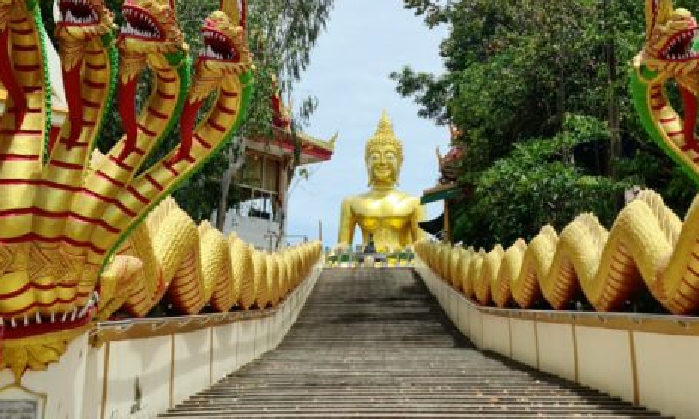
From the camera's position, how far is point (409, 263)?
27305 millimetres

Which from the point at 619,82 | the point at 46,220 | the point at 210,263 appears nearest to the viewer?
the point at 46,220

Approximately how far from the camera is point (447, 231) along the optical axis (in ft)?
106

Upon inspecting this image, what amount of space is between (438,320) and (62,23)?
12.9m

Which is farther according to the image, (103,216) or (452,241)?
(452,241)

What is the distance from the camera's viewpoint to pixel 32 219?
211 inches

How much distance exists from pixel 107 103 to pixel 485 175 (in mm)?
12395

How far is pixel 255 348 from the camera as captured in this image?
488 inches

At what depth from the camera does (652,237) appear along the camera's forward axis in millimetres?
7299

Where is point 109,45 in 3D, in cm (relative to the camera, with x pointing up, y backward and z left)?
(107, -558, 155)

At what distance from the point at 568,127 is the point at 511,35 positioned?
3954 millimetres

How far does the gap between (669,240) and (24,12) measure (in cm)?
541

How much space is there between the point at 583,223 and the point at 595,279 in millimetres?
962

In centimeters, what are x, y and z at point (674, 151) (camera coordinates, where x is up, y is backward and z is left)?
(40, -567, -225)

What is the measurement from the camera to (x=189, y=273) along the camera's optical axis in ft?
27.5

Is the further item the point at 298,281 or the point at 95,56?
the point at 298,281

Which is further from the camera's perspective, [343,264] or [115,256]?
[343,264]

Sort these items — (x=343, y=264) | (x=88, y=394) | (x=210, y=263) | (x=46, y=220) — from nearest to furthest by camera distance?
(x=46, y=220)
(x=88, y=394)
(x=210, y=263)
(x=343, y=264)

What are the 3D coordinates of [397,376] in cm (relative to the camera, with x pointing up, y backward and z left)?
(-198, -1030, -60)

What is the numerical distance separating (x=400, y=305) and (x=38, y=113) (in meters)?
14.1

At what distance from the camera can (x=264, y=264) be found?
1198cm

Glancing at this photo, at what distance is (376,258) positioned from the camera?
27741 millimetres

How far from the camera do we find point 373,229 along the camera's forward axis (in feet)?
97.1
